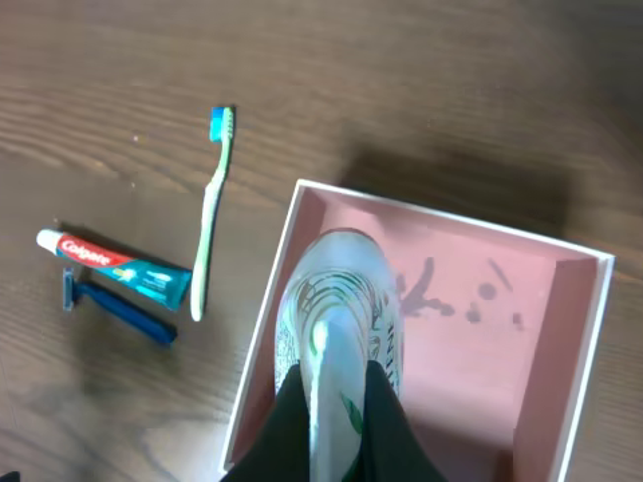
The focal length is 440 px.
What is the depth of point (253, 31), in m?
0.390
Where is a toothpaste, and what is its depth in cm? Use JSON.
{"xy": [161, 281], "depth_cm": 37.1}
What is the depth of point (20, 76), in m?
0.427
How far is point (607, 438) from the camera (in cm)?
31.4
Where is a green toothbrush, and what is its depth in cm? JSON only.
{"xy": [221, 134], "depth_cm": 37.7}
